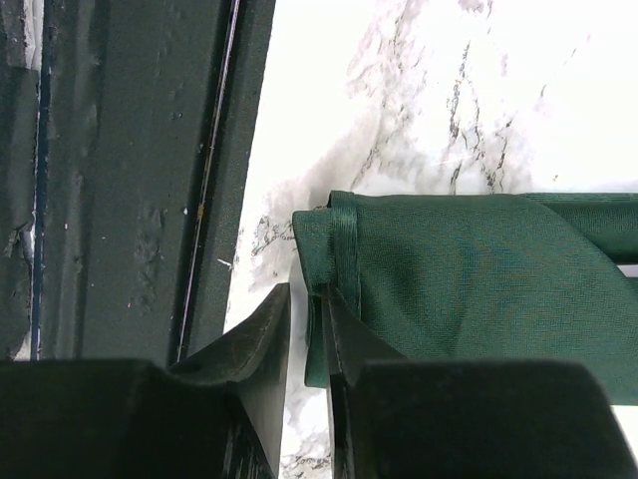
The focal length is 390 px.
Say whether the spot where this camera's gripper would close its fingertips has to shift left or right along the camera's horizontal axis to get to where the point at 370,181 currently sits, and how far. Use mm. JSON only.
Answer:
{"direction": "right", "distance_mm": 24}

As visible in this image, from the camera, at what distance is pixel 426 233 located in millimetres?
137

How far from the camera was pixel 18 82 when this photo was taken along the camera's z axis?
0.142 metres

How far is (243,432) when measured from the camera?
0.062 meters

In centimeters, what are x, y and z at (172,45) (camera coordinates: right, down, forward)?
(-5.3, -7.0, 13.8)

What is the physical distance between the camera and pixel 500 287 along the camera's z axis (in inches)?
5.47

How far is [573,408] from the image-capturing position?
0.102 ft

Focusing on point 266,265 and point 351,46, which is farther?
point 266,265

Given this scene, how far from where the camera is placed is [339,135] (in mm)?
143

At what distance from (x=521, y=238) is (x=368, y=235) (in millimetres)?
53

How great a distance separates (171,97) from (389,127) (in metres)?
0.080

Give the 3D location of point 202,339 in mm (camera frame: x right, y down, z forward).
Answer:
(-52, 43, 170)

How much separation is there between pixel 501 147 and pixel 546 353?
78mm

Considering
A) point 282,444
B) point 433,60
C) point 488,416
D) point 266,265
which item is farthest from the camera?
point 282,444

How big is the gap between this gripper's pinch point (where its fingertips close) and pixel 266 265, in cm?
2.1

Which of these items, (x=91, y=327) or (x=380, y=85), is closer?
(x=380, y=85)

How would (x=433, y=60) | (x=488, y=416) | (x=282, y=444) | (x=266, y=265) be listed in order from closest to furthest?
(x=488, y=416)
(x=433, y=60)
(x=266, y=265)
(x=282, y=444)

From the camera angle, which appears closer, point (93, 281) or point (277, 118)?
point (277, 118)

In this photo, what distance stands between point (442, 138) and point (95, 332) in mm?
166

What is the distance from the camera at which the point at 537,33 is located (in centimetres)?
13.0

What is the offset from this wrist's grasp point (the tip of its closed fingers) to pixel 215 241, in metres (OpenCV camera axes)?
(-0.037, -0.019, 0.009)

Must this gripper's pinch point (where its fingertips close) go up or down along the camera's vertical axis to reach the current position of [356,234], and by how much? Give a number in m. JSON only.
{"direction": "up", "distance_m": 0.022}

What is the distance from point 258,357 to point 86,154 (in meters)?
0.120

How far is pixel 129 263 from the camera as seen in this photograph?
162 millimetres

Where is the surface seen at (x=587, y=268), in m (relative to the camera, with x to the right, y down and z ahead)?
(0.093, 0.010, 0.136)

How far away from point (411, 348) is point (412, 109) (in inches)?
3.43

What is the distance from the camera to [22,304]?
0.167 meters
